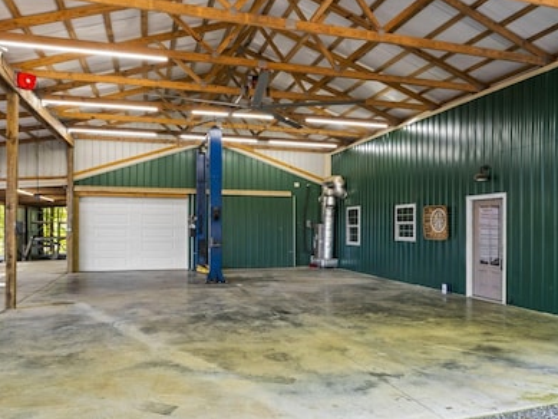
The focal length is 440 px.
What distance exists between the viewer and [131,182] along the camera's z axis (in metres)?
13.2

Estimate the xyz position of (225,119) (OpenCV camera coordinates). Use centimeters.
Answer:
(-151, -255, 1278)

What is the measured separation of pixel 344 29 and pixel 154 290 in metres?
6.02

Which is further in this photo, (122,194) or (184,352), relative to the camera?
(122,194)

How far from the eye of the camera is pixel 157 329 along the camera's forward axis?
216 inches

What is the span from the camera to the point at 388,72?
365 inches

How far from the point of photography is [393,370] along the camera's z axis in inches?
153

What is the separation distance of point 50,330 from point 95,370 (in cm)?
194

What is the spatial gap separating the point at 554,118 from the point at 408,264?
4.51 meters

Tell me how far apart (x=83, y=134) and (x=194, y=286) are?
19.6 ft

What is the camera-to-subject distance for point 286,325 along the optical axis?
577 cm

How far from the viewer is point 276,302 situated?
299 inches

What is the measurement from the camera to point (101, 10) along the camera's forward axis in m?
6.70

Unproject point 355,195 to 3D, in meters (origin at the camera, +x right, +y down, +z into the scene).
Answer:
(2.20, -0.38, 12.76)

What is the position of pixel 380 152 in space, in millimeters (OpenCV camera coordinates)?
(2630, -1449, 11437)

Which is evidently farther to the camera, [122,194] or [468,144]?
[122,194]

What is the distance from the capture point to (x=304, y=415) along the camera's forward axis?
2.95 m

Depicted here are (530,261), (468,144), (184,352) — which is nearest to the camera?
(184,352)

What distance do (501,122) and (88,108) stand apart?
9.94 meters

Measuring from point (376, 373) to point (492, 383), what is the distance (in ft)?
3.06

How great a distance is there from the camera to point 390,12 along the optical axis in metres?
7.48

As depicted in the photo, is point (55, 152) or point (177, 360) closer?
point (177, 360)

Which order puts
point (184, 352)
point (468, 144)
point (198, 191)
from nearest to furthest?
point (184, 352)
point (468, 144)
point (198, 191)
